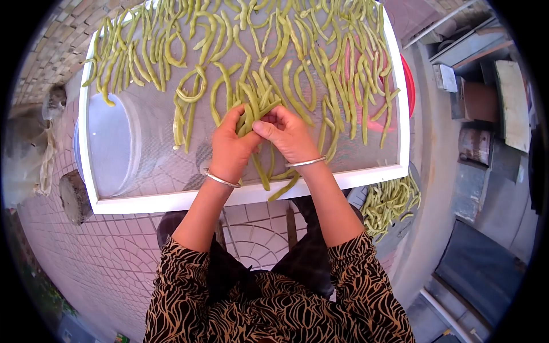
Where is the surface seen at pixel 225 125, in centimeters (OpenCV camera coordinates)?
(-7.1, -6.4, 24.4)

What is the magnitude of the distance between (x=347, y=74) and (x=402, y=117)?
20.3 centimetres

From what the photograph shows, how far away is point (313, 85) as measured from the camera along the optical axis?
0.349 meters

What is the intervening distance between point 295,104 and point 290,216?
1.798ft

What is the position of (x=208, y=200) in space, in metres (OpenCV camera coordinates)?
(-0.092, 0.042, 0.233)

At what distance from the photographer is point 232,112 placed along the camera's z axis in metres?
0.253

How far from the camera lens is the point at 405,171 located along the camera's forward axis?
41.4 cm

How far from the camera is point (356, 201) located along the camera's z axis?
572 mm

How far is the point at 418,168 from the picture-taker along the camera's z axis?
95.3cm

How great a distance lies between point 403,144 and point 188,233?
0.546 meters

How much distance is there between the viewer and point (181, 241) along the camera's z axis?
0.228m

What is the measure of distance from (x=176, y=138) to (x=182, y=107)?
0.066 m

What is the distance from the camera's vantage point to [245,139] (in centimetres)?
24.9

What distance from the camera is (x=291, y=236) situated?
2.243ft

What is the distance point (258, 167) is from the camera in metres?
0.353

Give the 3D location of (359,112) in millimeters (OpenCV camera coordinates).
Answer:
(206, -140, 377)

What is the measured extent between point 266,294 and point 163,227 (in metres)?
0.246
